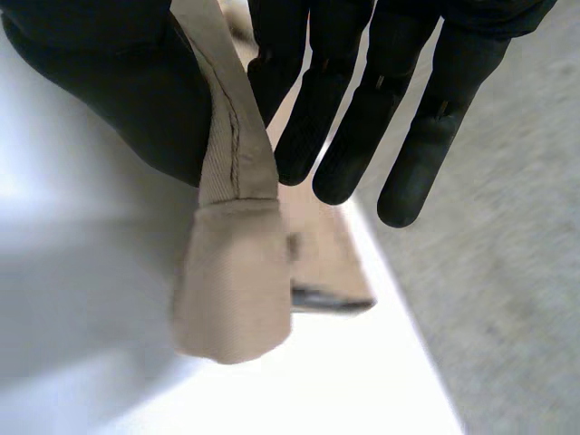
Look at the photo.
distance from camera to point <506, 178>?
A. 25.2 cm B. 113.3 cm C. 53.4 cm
C
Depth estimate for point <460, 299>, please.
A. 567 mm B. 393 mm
A
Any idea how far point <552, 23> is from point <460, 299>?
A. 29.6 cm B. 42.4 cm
B
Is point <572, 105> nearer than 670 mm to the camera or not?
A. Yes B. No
A
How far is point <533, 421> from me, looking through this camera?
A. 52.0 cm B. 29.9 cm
A
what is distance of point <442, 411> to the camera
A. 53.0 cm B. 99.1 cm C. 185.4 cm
A
